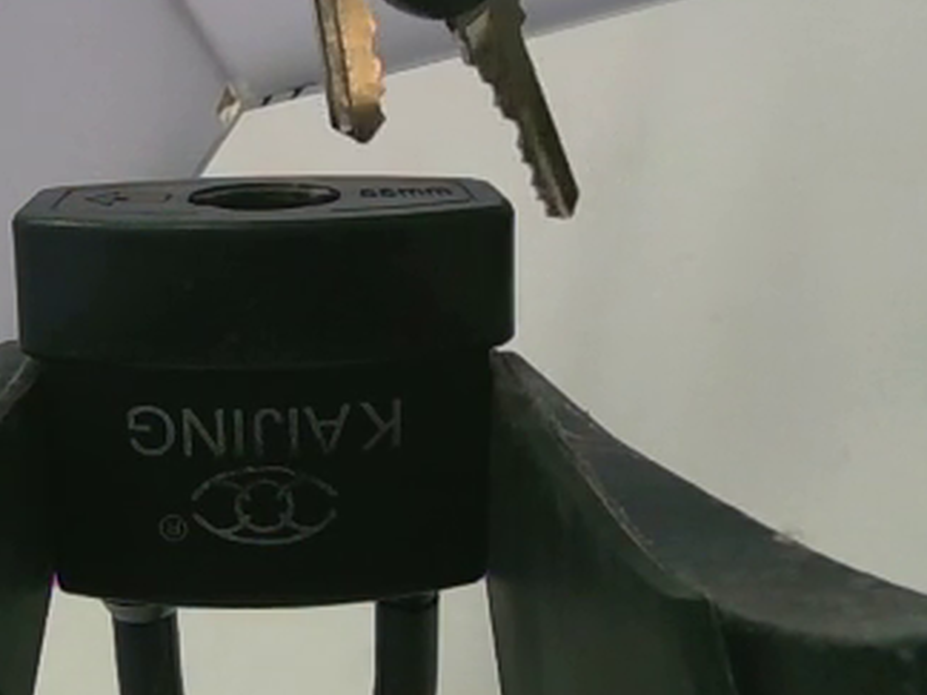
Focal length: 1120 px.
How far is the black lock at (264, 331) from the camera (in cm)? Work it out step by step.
True span ~ 4.8 cm
Endpoints: (262, 180), (269, 603)
Span in the image = sqrt((269 - 262)**2 + (603 - 180)**2) = 423 px
Distance = focal length * true span / span in the image = 1120 * 4.8 / 423 = 12.7 cm
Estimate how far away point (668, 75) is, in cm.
58.6
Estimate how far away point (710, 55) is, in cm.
58.0
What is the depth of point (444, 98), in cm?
68.9
